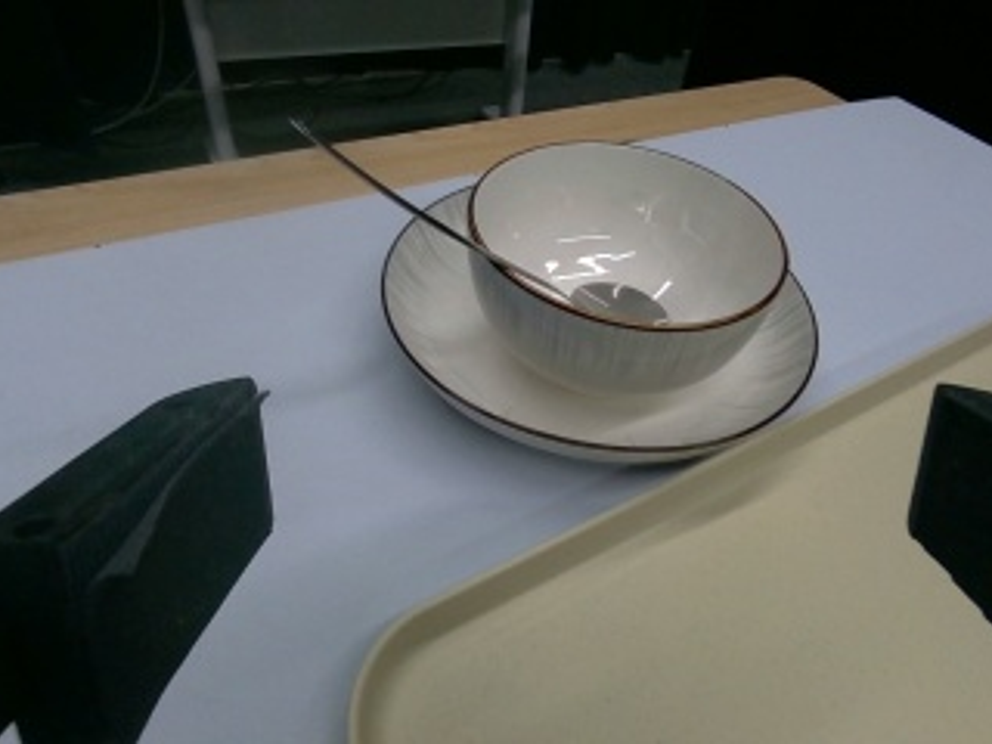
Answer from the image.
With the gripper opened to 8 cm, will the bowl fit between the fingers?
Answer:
Nope.
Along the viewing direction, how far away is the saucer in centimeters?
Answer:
26.1 cm.
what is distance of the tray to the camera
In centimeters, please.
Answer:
21.7 cm.
